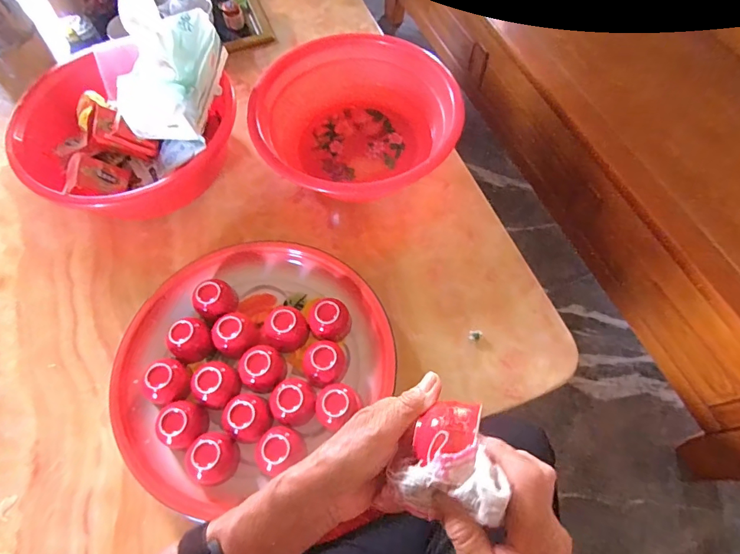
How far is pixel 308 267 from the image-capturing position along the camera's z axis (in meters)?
0.613

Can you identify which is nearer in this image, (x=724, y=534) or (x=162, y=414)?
(x=162, y=414)

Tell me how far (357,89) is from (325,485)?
657 mm

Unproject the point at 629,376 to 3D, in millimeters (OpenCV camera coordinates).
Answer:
(672, 259, 1135)

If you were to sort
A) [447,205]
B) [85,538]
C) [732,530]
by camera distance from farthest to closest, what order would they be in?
[732,530], [447,205], [85,538]

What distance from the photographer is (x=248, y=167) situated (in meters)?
0.696

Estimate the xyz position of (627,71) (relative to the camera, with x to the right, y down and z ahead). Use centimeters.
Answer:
(66.3, -53.1, 112.9)

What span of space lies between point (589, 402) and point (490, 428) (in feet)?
0.983

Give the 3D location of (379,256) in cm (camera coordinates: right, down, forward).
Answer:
(1.4, -3.0, 63.8)

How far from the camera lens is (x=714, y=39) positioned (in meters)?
1.220

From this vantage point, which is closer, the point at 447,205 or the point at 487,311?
the point at 487,311

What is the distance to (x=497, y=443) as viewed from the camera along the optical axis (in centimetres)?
26.7

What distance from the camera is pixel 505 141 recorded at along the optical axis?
1348mm

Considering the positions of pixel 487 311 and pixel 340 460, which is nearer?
pixel 340 460

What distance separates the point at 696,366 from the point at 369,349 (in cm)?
78.3

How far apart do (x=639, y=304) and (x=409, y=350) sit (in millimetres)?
727

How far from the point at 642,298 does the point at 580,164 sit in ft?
1.119

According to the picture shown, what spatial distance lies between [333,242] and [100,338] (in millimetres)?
339

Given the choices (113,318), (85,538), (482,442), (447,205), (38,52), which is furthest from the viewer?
(38,52)

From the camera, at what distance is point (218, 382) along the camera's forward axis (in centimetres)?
51.4

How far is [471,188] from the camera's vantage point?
693 mm

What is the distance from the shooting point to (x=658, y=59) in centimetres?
116.2

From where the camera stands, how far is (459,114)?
63.3 centimetres
